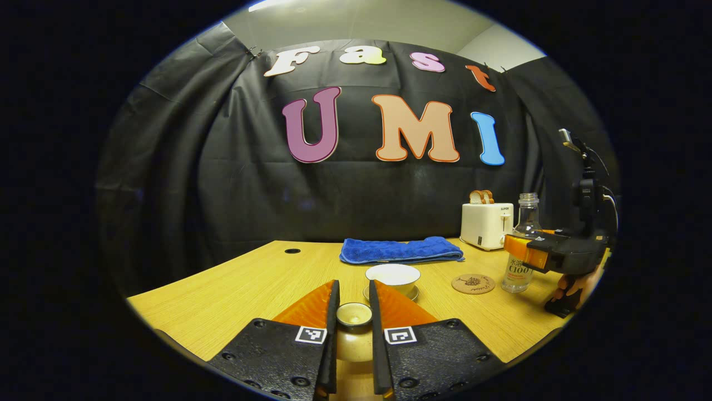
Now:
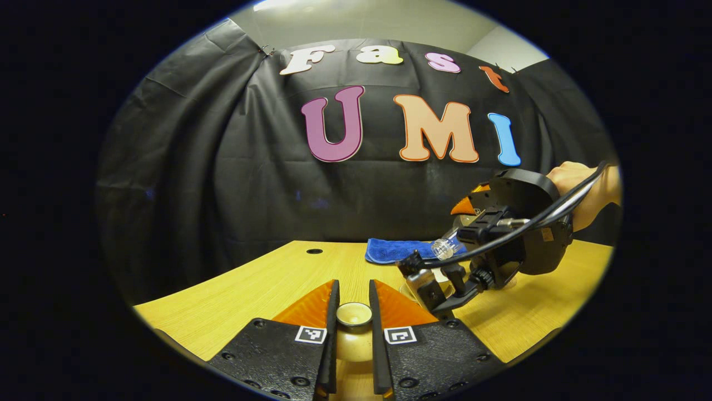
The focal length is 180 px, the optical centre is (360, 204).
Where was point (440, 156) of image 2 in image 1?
[418, 155]
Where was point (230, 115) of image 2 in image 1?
[214, 117]
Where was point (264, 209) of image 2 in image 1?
[245, 209]
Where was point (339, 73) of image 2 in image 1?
[321, 74]
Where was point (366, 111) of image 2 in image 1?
[345, 111]
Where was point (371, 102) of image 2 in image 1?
[350, 102]
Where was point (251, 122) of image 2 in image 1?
[234, 124]
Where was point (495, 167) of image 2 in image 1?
[477, 167]
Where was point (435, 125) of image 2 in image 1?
[413, 124]
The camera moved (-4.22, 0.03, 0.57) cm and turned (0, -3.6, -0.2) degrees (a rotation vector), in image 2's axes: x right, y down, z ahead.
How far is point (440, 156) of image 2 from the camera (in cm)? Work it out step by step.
Same point in image 1: (418, 155)
Lens distortion: too large to triangulate
Depth ≈ 59.1 cm
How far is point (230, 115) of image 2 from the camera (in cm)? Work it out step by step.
Same point in image 1: (214, 117)
Lens distortion: too large to triangulate
Depth ≈ 48.7 cm
